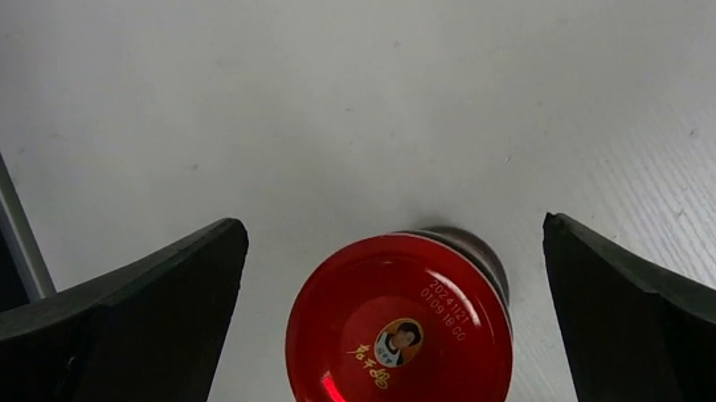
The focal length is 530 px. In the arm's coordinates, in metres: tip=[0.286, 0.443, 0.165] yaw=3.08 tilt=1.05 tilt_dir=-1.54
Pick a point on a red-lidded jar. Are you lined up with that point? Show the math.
Red-lidded jar: pixel (399, 348)
Where the gripper would land if lowered vertically: (393, 227)
Offset right in the picture ≈ 0.001 m
Offset up in the picture ≈ -0.034 m
Picture right, in the arm's axes = (cos(yaw), sin(yaw)) = (cos(3.08), sin(3.08)) = (-0.998, 0.062)
Picture up, in the arm's axes = (-sin(yaw), cos(yaw)) = (-0.062, -0.998)
Move = offset right * picture right + offset up * picture up = 0.001 * (-0.998, 0.062) + (-0.034) * (-0.062, -0.998) = (0.001, 0.034) m
New position = tip + move = (0.286, 0.443) + (0.001, 0.034) = (0.287, 0.477) m
Length of the move = sqrt(0.001^2 + 0.034^2) = 0.034 m
Lined up (within 0.02 m)? 0.034 >= 0.02, so no
